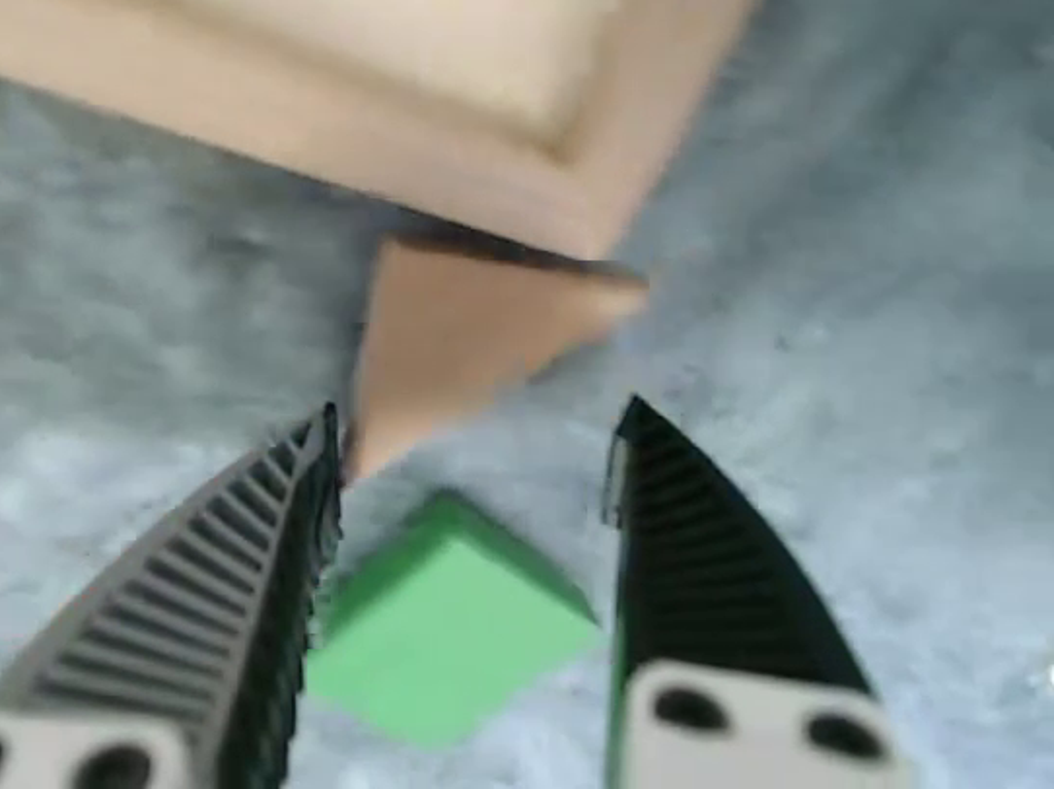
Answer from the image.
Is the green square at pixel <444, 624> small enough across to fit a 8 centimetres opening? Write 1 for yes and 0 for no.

1

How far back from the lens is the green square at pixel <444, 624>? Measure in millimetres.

136 millimetres

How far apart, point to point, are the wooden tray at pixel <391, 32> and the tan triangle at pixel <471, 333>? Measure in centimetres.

4.0 centimetres

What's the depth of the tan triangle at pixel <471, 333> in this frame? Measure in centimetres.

11.8 centimetres

